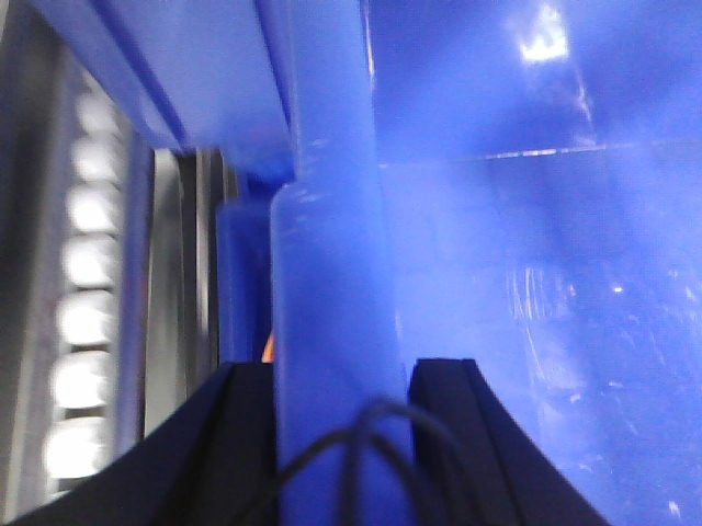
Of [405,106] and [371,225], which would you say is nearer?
[371,225]

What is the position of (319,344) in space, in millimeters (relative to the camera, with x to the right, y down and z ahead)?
(-3, 18, 93)

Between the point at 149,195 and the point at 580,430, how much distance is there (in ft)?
1.01

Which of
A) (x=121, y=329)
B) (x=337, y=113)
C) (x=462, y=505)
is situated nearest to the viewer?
(x=462, y=505)

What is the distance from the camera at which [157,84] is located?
0.29 metres

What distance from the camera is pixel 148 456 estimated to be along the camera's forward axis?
0.256 ft

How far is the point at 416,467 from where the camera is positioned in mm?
83

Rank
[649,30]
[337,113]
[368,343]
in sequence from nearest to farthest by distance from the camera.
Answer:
1. [368,343]
2. [337,113]
3. [649,30]

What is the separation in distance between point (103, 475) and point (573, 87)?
10.17 inches

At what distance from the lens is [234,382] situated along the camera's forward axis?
10.0cm

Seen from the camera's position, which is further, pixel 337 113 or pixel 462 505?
pixel 337 113

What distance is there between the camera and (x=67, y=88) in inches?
16.07

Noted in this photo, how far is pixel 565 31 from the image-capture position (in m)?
0.23

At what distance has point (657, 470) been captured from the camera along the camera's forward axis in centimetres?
25.0

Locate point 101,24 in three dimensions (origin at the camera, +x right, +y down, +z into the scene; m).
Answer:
(-0.106, -0.097, 0.247)

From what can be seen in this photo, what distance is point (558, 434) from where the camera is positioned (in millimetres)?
257

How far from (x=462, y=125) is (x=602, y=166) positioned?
8.8 cm

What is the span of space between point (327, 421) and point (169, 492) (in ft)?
0.09

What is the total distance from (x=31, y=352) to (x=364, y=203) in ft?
0.96

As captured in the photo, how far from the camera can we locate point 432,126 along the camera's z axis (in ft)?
0.92

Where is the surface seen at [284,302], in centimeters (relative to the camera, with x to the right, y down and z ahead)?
(-1.0, 1.2, 9.9)

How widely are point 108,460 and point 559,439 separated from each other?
24.1 cm
